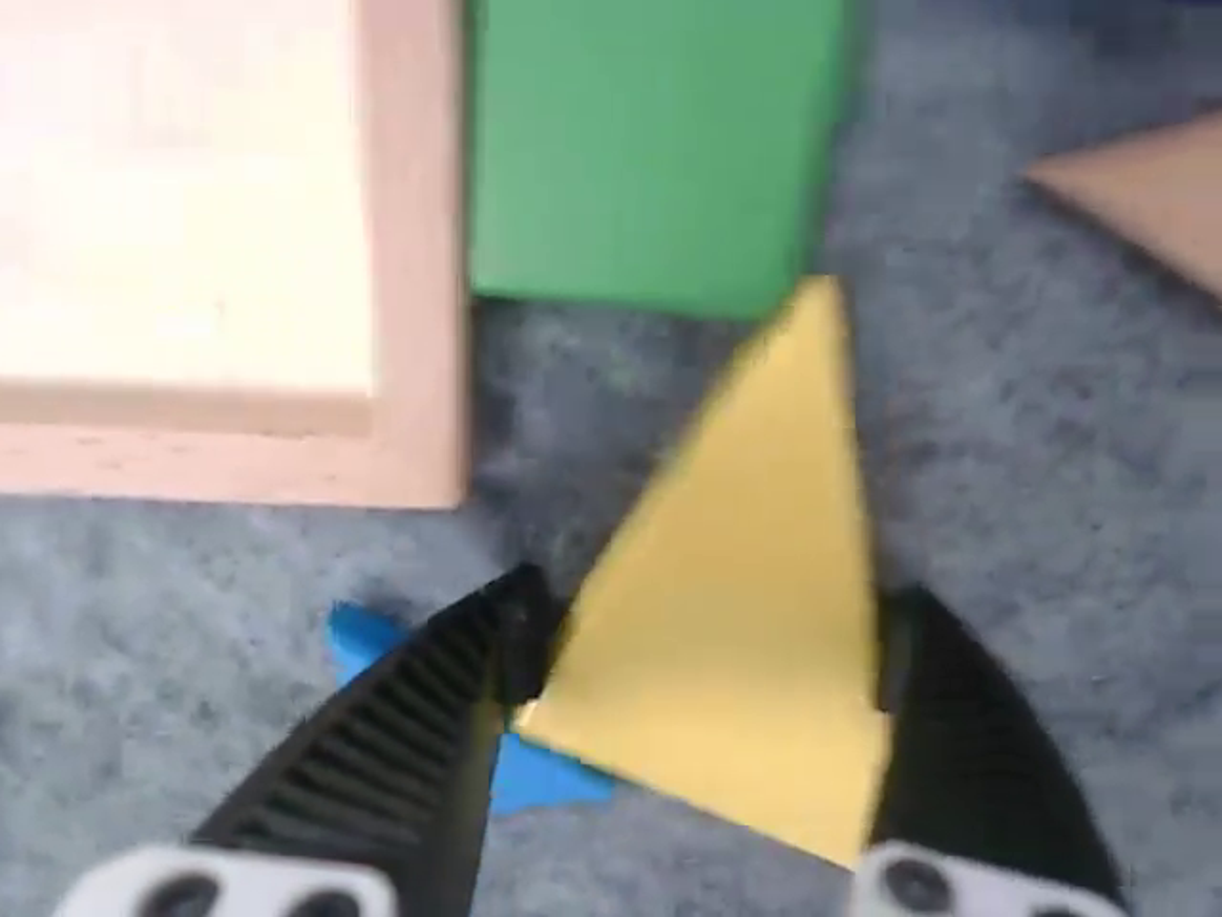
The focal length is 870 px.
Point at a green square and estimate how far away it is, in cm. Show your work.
Position in the image: (652, 134)
Edges: (472, 158), (829, 158)
Apparent size = 829 - 472 = 357 px
True size ≈ 3.5 cm
Depth = focal length × true size / apparent size = 870 × 3.5 / 357 = 8.5 cm
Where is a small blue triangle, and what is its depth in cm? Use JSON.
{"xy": [531, 778], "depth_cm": 12.6}
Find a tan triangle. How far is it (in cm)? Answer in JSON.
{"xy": [1152, 186], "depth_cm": 8.4}
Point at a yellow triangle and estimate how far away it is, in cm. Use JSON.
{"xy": [711, 682], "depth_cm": 11.3}
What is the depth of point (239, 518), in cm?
11.3
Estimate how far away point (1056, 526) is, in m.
0.109
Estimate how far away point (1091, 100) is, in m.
0.088
